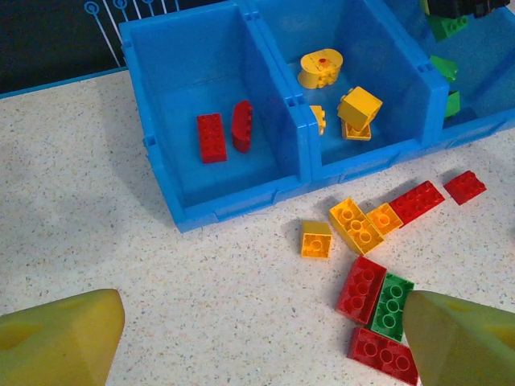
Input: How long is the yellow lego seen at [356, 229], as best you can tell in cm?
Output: 6.3 cm.
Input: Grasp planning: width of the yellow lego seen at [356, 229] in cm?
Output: 3.7 cm.
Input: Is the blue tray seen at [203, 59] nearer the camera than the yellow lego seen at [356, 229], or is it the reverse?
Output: The yellow lego.
